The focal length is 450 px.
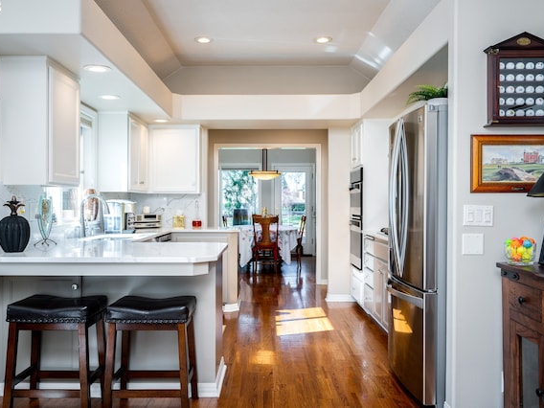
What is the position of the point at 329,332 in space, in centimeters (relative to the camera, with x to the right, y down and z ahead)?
(53, 119, 417)

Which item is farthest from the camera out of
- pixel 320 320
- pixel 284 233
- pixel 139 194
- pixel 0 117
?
pixel 284 233

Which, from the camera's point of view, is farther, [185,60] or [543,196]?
[185,60]

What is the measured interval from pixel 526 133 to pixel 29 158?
9.61 feet

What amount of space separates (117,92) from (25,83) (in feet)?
3.42

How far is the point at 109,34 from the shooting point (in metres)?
2.96

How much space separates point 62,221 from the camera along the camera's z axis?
3826 millimetres

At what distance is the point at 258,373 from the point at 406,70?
8.14 ft

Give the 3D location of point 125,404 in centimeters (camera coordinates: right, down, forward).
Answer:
(-86, 119, 266)

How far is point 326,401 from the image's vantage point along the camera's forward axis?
2718 mm

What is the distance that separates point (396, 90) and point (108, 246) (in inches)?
103

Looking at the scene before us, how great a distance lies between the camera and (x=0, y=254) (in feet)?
8.54

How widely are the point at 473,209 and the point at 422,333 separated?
0.78m

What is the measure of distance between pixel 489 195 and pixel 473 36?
2.83 ft

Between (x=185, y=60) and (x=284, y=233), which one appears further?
(x=284, y=233)

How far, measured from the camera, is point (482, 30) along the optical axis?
2.47 metres

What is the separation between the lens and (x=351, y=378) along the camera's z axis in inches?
121

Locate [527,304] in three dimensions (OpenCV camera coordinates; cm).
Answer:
(119, 47, 213)

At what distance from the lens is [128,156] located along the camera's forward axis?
15.2ft

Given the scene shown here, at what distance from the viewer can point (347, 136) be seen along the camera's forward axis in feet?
18.2

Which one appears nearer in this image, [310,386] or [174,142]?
[310,386]

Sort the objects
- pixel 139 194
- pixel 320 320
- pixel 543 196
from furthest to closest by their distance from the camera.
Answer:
pixel 139 194 > pixel 320 320 > pixel 543 196

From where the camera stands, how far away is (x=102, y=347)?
265cm
